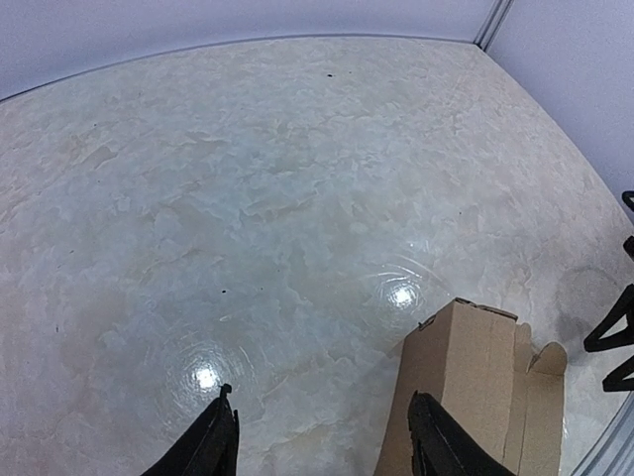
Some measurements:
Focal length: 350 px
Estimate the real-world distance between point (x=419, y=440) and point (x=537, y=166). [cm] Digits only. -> 52.5
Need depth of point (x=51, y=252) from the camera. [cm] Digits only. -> 25.9
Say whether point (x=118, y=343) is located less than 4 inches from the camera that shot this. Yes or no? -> no
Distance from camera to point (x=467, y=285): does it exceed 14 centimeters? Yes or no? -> yes
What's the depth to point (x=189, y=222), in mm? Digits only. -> 304
